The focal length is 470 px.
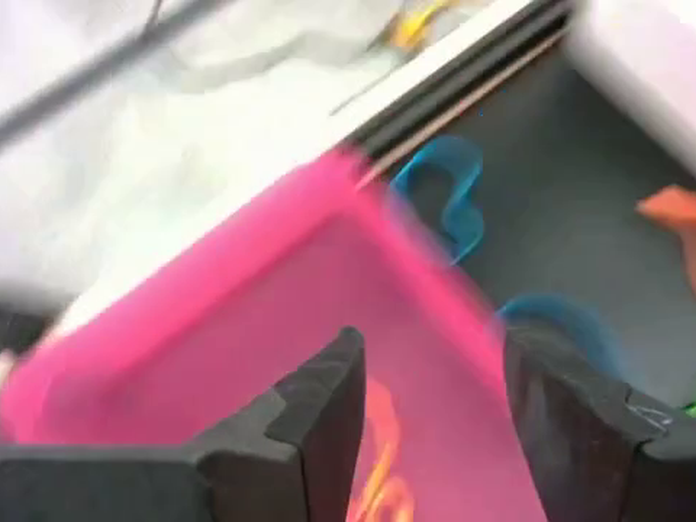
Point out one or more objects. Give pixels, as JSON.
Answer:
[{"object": "orange band", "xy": [379, 463]}]

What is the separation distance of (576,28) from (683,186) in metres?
0.11

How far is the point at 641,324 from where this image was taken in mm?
239

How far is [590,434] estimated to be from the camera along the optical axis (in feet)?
0.20

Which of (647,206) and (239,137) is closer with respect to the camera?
(647,206)

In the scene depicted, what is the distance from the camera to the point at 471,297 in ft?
0.85

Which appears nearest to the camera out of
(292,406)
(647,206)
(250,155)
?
(292,406)

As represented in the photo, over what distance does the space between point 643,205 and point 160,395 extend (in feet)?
0.96

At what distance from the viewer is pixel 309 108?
128.7 centimetres

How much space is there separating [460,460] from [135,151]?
134.0 centimetres

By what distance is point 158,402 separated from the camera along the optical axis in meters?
0.27

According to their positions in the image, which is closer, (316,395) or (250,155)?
(316,395)

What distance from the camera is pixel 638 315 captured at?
9.44 inches

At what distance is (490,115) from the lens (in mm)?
284

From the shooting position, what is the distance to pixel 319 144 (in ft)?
0.92

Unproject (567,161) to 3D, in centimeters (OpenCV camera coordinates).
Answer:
(13.1, -5.9, 26.8)

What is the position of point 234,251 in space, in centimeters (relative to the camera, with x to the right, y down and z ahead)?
(-5.4, -0.5, 23.3)

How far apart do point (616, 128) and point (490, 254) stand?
0.11m
